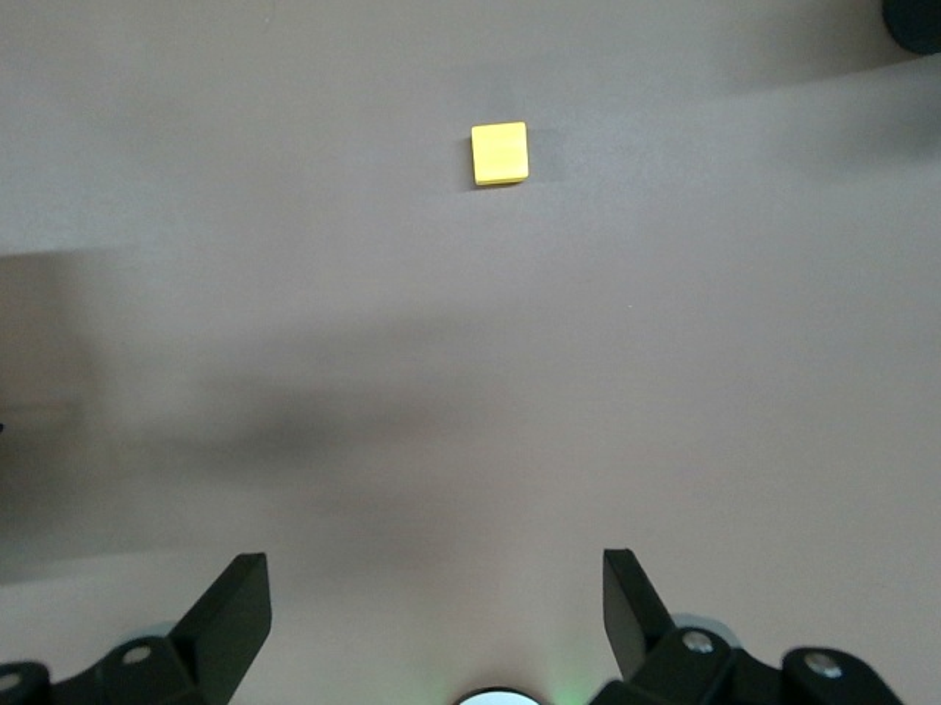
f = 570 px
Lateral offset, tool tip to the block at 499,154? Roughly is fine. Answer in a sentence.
For the fingers to line up with the block at 499,154, the hand should shift 37 millimeters to the right.
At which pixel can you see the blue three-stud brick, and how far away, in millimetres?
I can't spot any blue three-stud brick.
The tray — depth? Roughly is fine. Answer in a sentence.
This photo doesn't show any tray.
